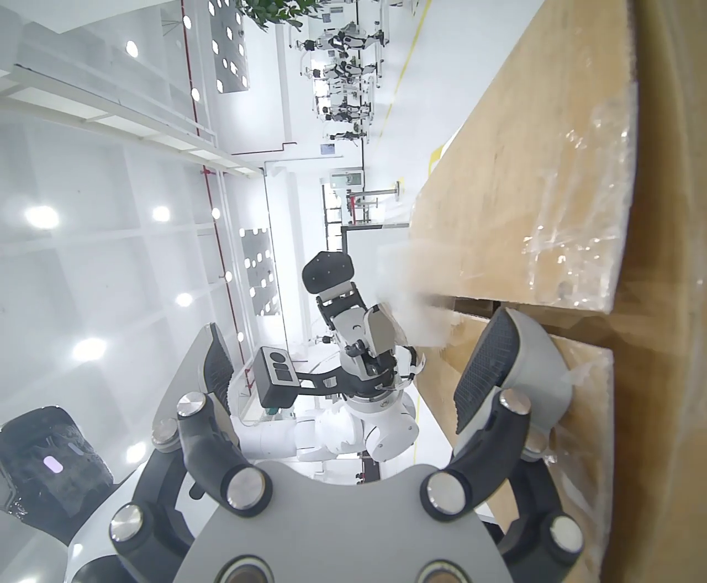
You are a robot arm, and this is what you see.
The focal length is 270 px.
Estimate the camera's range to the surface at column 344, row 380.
31.4 centimetres.
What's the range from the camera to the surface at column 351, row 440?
35.8 centimetres.
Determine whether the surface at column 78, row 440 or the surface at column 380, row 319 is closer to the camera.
The surface at column 380, row 319.
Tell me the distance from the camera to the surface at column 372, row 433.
33.7 centimetres.
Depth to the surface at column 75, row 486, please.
46.5 centimetres.
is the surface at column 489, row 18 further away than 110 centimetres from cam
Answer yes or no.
Yes.
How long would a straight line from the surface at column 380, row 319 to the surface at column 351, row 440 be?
22.6 centimetres.
